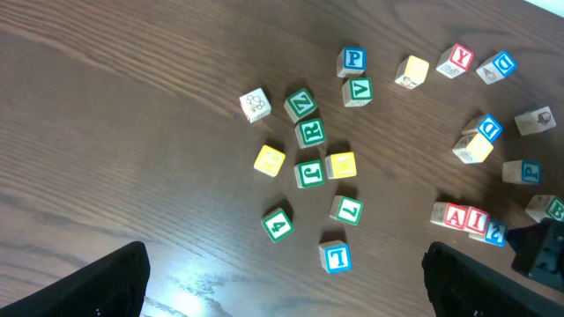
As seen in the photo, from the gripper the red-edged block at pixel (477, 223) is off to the right.
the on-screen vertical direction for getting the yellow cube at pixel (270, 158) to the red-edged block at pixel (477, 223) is down
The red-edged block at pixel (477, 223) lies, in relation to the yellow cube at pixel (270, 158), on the right side of it in the image.
